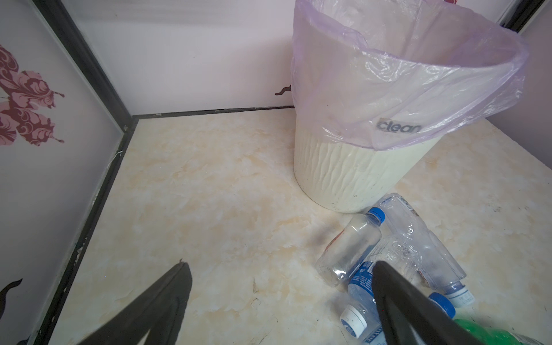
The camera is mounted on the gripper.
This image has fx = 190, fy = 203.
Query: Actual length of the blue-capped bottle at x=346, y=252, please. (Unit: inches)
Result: 6.4
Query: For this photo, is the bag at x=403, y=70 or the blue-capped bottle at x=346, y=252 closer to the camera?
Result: bag
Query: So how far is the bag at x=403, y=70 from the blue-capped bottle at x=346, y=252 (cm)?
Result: 25.3
